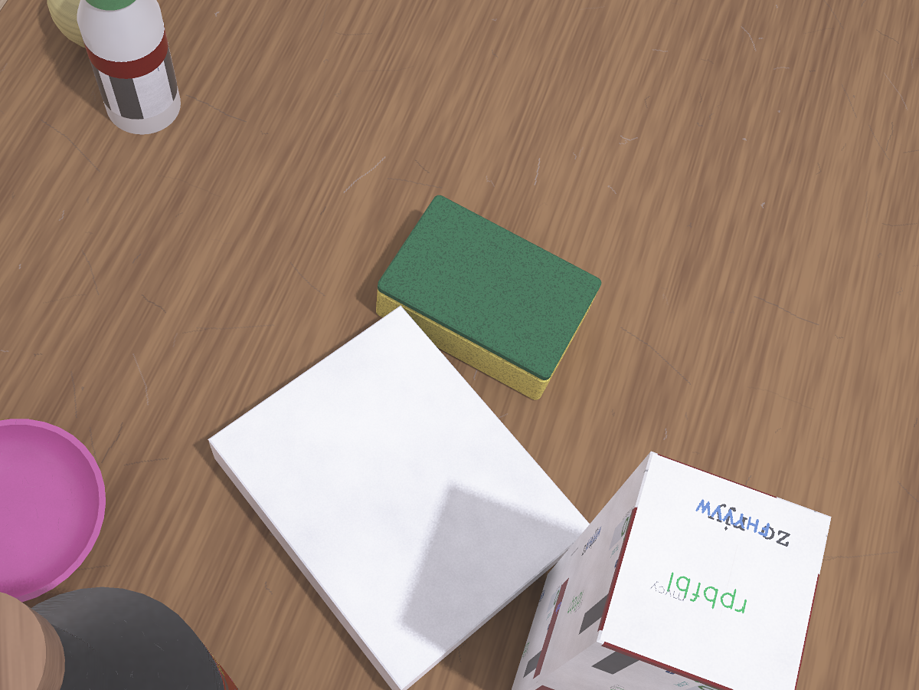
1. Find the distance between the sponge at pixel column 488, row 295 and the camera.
22.4 inches
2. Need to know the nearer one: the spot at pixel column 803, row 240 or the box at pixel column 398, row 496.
the box at pixel column 398, row 496
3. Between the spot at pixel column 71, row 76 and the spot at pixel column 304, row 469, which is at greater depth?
the spot at pixel column 71, row 76
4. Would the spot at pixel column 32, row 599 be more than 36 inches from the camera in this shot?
no
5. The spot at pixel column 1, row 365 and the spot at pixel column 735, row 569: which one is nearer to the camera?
the spot at pixel column 735, row 569
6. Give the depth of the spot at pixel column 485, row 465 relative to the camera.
21.0 inches
